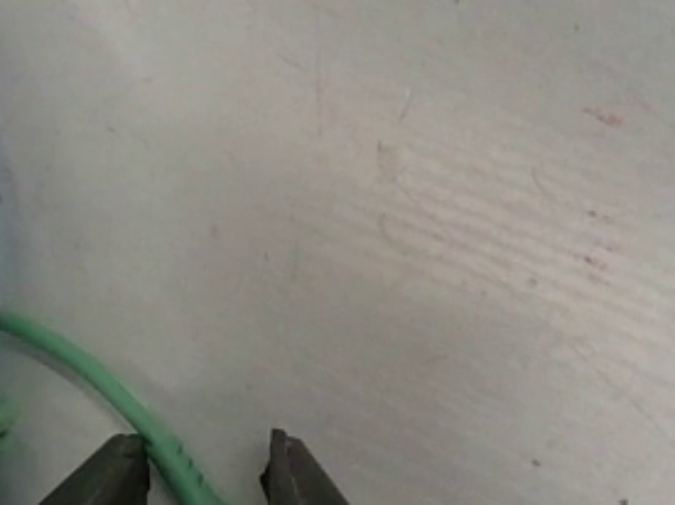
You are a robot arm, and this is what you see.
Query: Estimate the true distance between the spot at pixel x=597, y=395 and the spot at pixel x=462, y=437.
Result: 0.021 meters
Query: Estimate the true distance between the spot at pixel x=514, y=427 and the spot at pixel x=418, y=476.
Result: 0.016 meters
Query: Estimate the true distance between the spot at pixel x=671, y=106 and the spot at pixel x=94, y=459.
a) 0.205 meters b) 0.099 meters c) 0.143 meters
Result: b
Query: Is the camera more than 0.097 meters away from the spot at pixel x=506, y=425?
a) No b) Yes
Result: b
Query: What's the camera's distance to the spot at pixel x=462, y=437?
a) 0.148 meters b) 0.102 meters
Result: a
